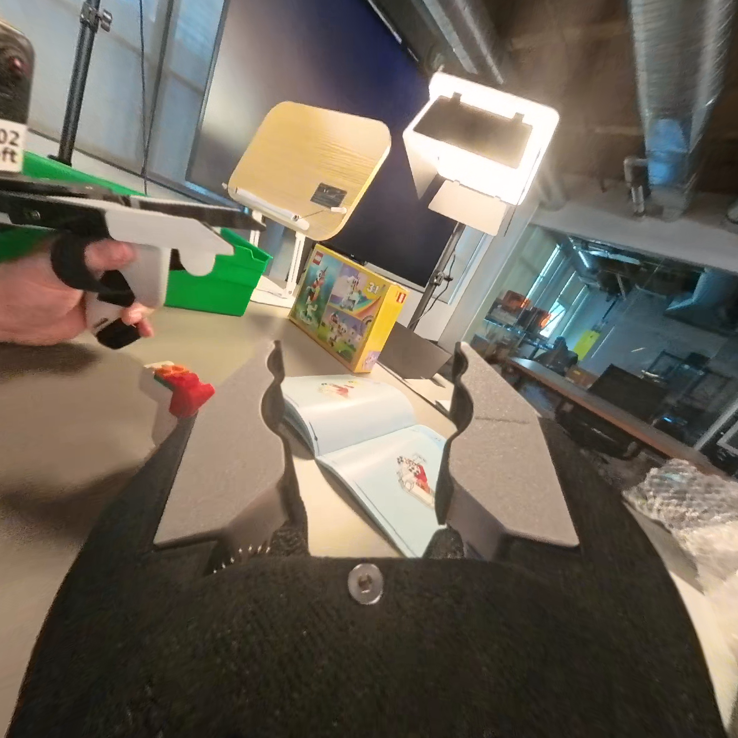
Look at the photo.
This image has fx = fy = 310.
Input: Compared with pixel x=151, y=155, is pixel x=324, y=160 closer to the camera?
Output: Yes.
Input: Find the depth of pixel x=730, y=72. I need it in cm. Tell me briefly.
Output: About 233 cm.
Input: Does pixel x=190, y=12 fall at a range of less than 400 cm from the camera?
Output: Yes.
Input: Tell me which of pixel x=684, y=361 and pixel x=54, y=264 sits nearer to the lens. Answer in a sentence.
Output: Pixel x=54, y=264 is in front.
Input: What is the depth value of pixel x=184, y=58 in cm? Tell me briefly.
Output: Maybe 213 cm.
